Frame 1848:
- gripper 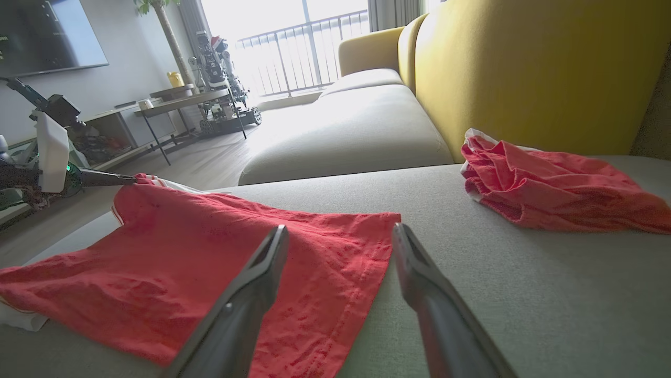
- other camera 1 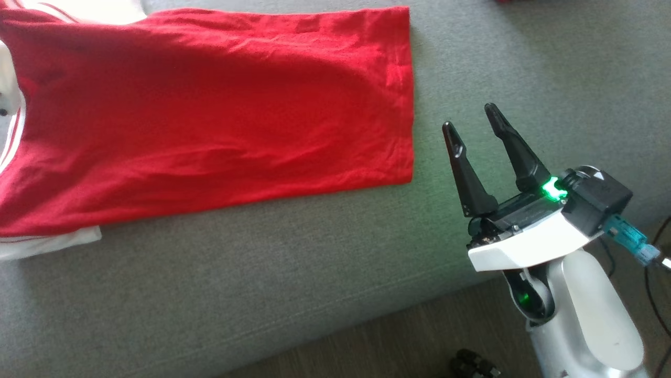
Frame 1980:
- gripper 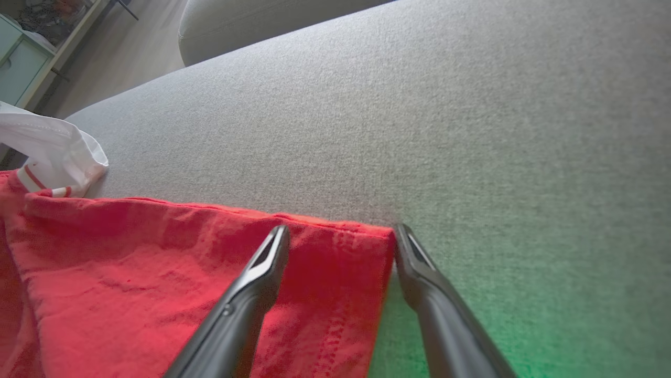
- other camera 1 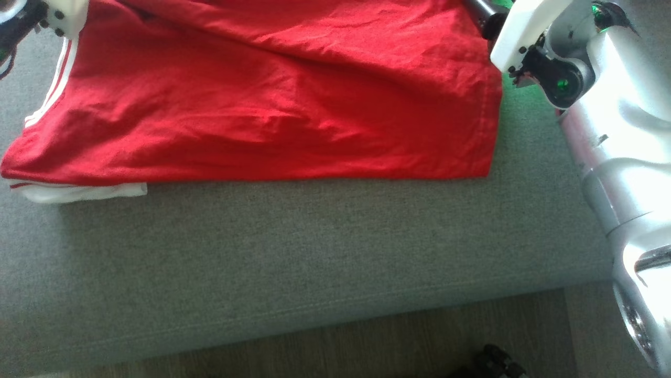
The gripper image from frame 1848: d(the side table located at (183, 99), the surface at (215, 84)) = 67.0 centimeters
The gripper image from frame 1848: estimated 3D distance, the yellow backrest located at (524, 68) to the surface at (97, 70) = 340.1 centimeters
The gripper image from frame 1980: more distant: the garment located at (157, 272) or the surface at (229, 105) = the surface at (229, 105)
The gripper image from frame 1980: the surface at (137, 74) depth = 164.2 centimeters
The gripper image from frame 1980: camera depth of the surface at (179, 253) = 16.4 centimeters
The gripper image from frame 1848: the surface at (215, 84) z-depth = 273.2 centimeters
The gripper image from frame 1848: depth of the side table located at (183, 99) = 218.9 centimeters
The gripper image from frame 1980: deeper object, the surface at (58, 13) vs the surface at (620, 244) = the surface at (58, 13)
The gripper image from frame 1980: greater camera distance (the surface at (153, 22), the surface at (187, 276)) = the surface at (153, 22)
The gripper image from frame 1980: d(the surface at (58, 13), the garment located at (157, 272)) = 281.7 centimeters
